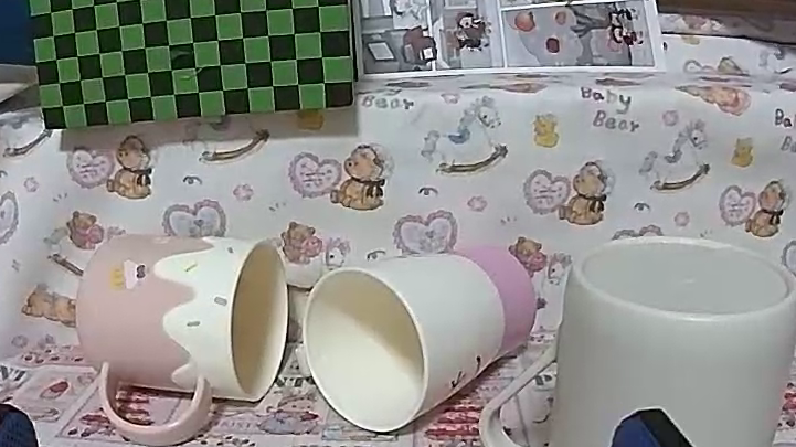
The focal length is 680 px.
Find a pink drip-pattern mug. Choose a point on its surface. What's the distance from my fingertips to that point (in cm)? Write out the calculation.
Where the fingertips would meet: at (317, 390), depth ≈ 13.1 cm
Pink drip-pattern mug: at (178, 316), depth ≈ 31.1 cm
Ahead = object depth - fingertip depth = 31.1 - 13.1 = 18.0 cm
Right of the fingertips ≈ -6.5 cm
Down from the fingertips ≈ 1.3 cm
Total distance = sqrt(ahead^2 + right^2 + down^2) = sqrt(18.0^2 + (-6.5)^2 + 1.3^2) = 19.2 cm
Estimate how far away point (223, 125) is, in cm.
37.3
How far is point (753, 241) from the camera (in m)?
0.373
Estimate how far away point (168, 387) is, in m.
0.327
